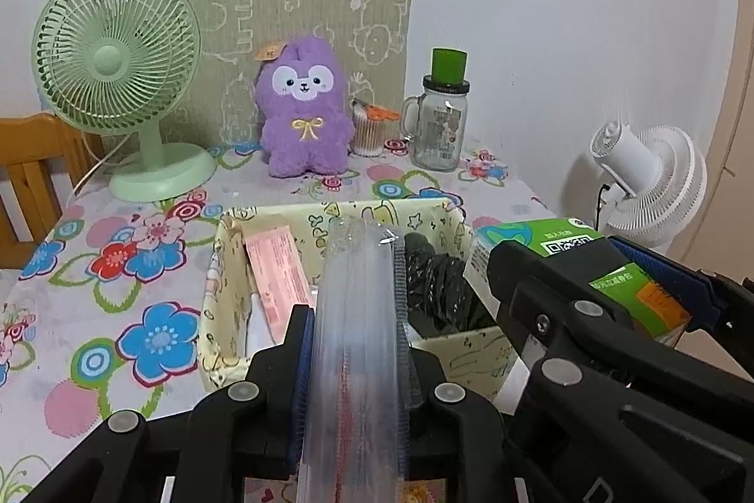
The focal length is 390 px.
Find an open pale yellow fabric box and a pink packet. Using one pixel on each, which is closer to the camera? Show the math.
Open pale yellow fabric box: at (464, 358), depth ≈ 21.4 cm
Pink packet: at (276, 273), depth ≈ 30.9 cm
Compare the depths: 21.4 < 30.9
Closer to the camera: open pale yellow fabric box
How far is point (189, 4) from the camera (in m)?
0.38
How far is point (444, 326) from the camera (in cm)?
25.8
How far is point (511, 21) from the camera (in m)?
0.63
